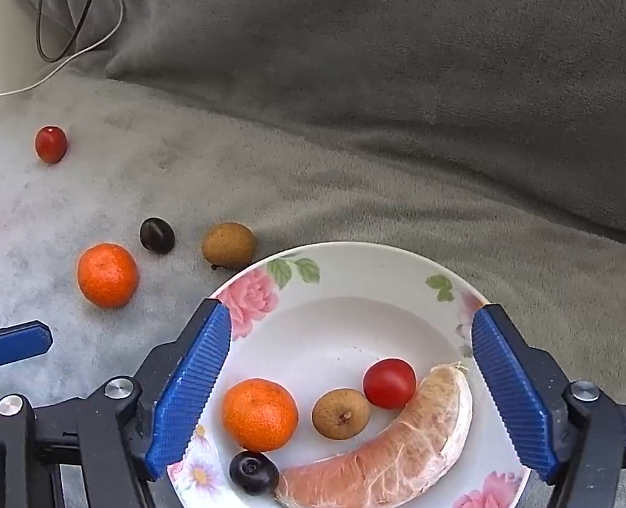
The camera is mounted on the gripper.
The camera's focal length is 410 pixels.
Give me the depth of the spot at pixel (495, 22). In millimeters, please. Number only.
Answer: 137
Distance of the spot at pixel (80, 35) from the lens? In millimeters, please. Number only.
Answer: 336
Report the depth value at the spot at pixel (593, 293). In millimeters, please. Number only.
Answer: 190
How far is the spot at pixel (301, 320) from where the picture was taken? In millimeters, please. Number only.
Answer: 209
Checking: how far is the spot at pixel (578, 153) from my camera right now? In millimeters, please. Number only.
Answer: 174
